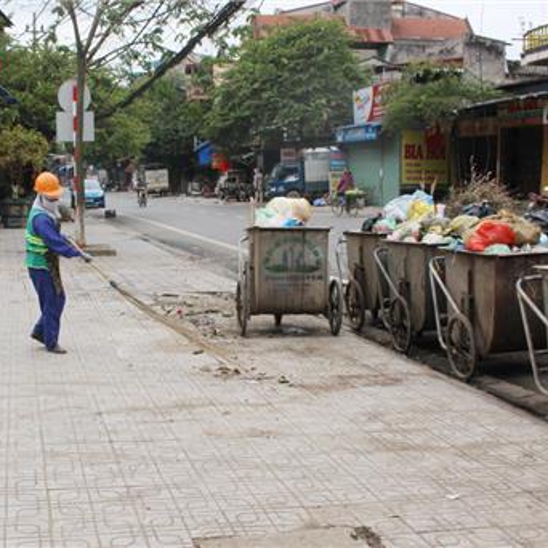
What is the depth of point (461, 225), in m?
7.754
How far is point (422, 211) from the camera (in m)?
8.898
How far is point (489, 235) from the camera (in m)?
6.863
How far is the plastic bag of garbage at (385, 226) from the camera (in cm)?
918.8
